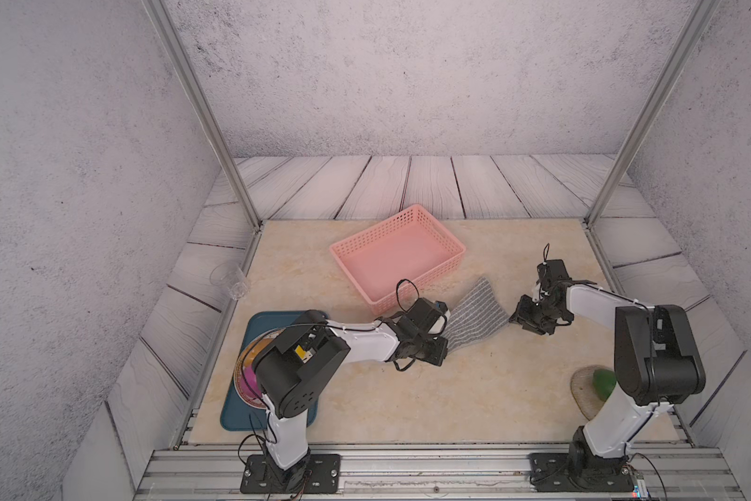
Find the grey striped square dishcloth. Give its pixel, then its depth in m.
(478, 312), 0.930 m
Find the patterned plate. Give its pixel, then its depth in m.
(245, 383), 0.512 m
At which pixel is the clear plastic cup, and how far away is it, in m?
(228, 277), 1.043 m
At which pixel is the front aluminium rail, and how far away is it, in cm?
(665, 473), 75.7 cm
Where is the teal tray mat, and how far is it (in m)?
(312, 409), 0.827 m
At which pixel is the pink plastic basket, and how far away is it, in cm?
(411, 245), 113.8 cm
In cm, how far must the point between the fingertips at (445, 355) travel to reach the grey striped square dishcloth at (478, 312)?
14.1
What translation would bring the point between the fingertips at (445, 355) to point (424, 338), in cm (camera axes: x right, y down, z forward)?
-6.0, -7.3, -10.9
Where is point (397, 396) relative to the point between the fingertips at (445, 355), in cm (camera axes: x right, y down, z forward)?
-12.2, 7.9, -5.9
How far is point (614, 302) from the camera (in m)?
0.585
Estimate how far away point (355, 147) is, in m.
1.058
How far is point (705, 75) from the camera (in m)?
0.798
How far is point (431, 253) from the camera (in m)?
1.142
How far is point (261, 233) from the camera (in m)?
1.216
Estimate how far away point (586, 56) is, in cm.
87.0
